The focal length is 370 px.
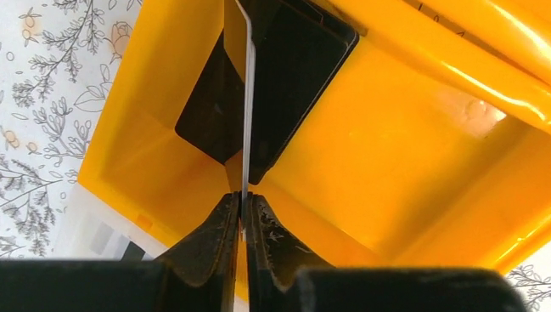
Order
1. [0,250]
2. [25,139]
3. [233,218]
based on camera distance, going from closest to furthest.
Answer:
[233,218]
[25,139]
[0,250]

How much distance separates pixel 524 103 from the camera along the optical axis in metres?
0.100

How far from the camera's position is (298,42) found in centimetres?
16.7

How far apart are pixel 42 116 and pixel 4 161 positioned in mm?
62

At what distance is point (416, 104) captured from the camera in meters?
0.179

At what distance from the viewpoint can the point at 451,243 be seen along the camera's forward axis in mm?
179

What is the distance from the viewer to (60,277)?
0.031 meters

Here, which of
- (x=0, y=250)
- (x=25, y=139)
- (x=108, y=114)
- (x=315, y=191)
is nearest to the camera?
(x=108, y=114)

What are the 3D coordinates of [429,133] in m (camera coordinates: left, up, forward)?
(-0.074, 0.011, 0.182)

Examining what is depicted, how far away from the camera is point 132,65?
126 millimetres

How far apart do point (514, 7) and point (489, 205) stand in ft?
0.338

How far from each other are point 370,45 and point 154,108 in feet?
0.341

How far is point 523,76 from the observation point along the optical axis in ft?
0.322

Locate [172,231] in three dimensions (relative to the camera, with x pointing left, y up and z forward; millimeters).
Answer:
(42, -31, 146)

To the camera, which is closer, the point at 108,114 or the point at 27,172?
the point at 108,114

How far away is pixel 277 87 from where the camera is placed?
6.91 inches

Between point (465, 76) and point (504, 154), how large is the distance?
0.312ft

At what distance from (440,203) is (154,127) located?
0.489 feet

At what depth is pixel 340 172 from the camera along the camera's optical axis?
7.86 inches

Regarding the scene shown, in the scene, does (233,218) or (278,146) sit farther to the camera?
(278,146)

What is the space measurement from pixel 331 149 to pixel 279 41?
6.3 cm

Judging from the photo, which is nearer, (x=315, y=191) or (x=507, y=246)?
(x=507, y=246)

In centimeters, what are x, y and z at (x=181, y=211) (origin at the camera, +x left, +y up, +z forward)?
(4.1, -2.4, 15.5)
